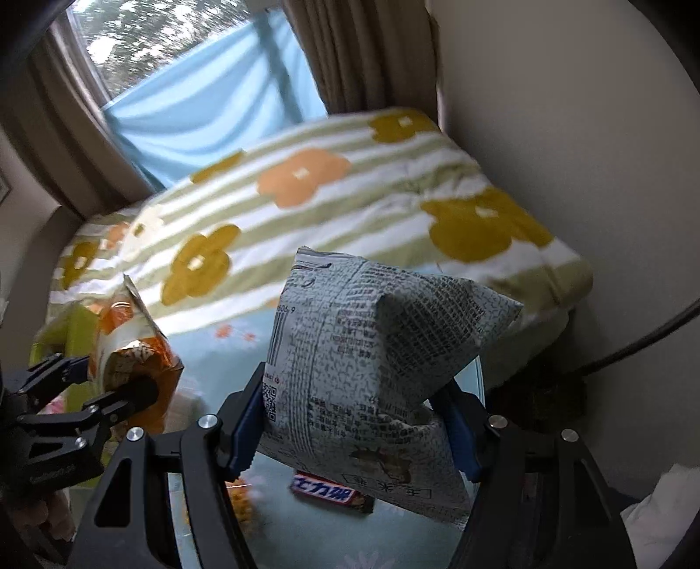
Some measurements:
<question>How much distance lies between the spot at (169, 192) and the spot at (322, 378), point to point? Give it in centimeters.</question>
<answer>Roughly 123.4 cm.</answer>
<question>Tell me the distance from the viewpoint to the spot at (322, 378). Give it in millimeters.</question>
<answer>Roughly 81 mm.</answer>
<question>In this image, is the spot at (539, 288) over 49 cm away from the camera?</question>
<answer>No.</answer>
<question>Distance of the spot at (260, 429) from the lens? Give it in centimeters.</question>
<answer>Roughly 9.0 cm.</answer>
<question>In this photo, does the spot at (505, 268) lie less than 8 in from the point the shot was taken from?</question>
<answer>No.</answer>
